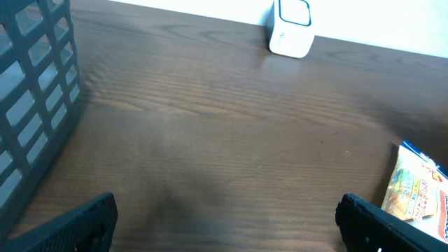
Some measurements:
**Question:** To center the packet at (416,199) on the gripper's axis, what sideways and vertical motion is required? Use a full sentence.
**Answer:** Move the gripper 0.212 m to the right and 0.109 m down.

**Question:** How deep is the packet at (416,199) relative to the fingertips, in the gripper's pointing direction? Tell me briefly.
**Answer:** Around 0.118 m to go.

